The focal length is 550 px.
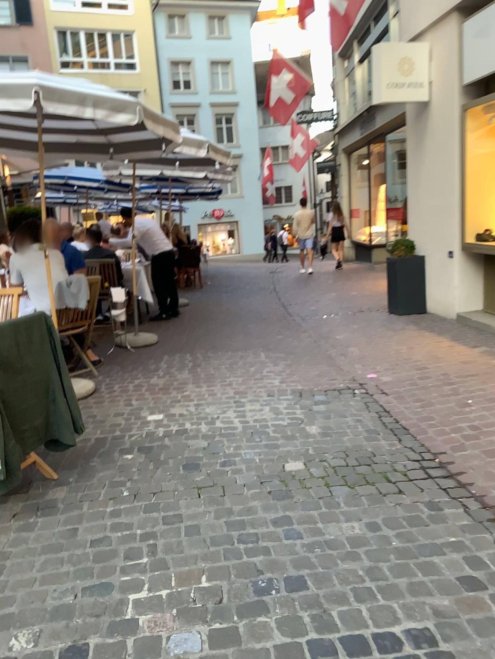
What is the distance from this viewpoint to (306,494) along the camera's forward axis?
2.58 m

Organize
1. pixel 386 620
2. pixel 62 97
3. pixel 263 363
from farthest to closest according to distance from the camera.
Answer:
pixel 263 363 → pixel 62 97 → pixel 386 620

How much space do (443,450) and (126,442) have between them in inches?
70.7

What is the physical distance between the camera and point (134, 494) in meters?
2.61

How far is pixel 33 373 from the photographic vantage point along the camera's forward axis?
258 centimetres

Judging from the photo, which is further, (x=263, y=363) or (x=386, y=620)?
(x=263, y=363)

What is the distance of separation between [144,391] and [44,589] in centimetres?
230

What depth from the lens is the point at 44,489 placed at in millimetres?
2701

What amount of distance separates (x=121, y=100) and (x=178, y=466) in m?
2.15

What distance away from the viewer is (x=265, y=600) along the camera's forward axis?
1.85m

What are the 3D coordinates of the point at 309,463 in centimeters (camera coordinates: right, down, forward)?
(33, 74, 290)

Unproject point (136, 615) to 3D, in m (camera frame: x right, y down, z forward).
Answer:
(-0.36, 0.96, 1.80)

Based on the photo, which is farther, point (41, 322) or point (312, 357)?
point (312, 357)

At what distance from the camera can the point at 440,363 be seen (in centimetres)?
448

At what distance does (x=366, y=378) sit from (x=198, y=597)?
2.71m

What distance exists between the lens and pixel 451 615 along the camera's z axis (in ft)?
5.83

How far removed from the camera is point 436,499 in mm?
2498

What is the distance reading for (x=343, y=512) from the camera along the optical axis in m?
2.41

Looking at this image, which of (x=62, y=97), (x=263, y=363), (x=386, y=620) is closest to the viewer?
(x=386, y=620)

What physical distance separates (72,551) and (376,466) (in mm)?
1530

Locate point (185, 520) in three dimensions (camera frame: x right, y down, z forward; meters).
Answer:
(-0.26, 0.85, 2.37)

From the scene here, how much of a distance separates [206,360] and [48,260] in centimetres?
159
